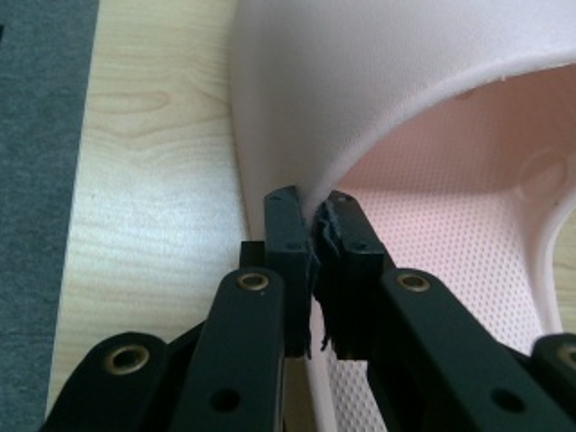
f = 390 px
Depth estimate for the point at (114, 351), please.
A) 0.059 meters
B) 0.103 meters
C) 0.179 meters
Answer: A
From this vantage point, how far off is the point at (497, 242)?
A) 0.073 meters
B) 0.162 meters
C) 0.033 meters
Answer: B
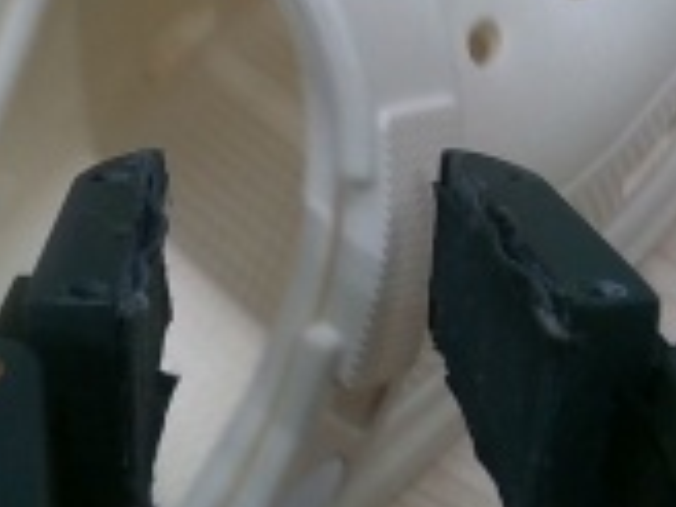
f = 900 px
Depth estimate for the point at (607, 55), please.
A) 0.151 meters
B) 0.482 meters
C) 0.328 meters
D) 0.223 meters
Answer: A
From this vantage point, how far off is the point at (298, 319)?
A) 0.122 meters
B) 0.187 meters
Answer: A
